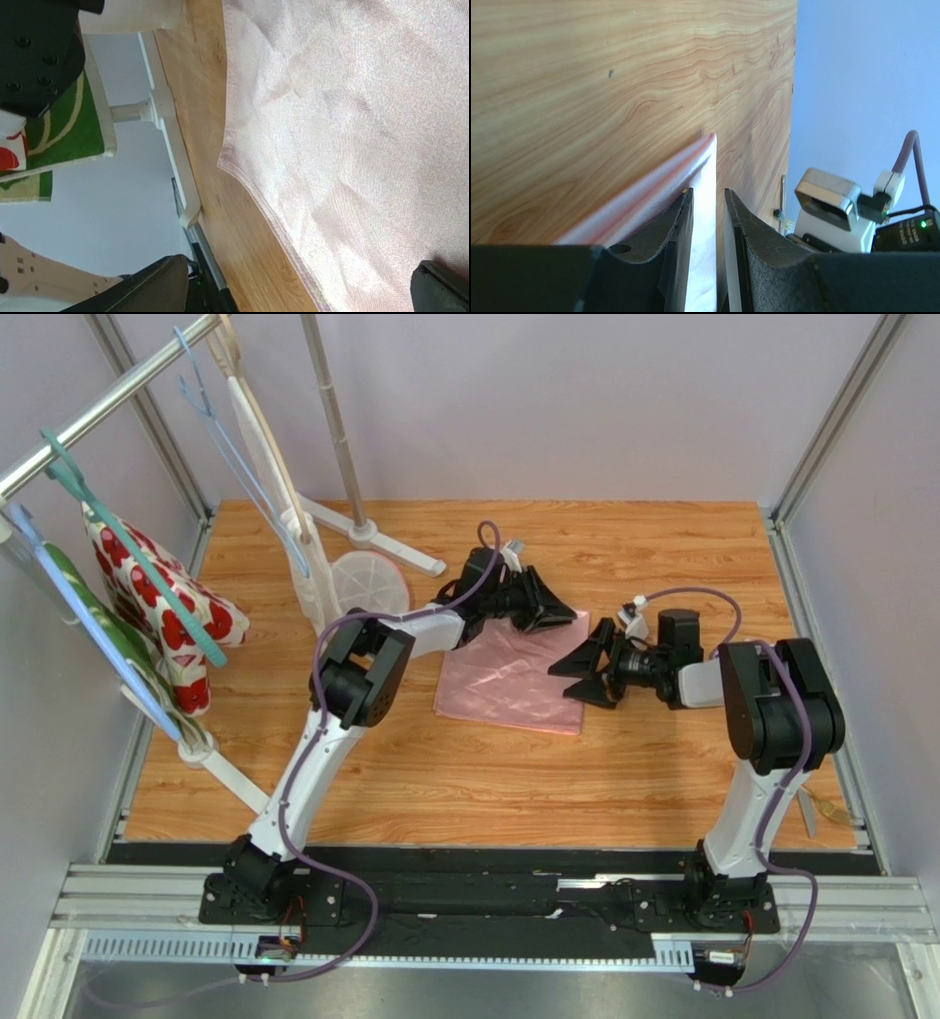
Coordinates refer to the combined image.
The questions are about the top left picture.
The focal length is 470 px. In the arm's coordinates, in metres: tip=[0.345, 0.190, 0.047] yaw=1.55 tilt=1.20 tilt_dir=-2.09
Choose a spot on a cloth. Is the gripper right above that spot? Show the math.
Cloth: at (413, 117)
Spot straight below the gripper: (402, 243)
Error right in the image ≈ 0.001 m
Error up in the image ≈ 0.044 m
Image right, in the arm's axes = (cos(yaw), sin(yaw)) = (cos(1.55), sin(1.55)) = (0.021, 1.000)
Image up, in the arm's axes = (-sin(yaw), cos(yaw)) = (-1.000, 0.021)
Move = error right × image right + error up × image up = 0.001 × (0.021, 1.000) + 0.044 × (-1.000, 0.021) = (-0.044, 0.002) m
New position = tip + move = (0.345, 0.190) + (-0.044, 0.002) = (0.301, 0.192) m
Length of the move = √((-0.044)² + 0.002²) = 0.044 m
Lined up (within 0.02 m)? 0.044 ≥ 0.02, so no
